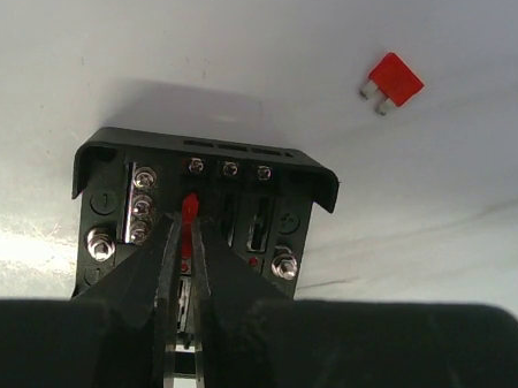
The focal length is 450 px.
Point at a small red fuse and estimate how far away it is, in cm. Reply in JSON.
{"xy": [391, 77], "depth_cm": 17.5}
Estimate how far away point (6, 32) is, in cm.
16.5
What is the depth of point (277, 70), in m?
0.174
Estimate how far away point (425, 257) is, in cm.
19.8
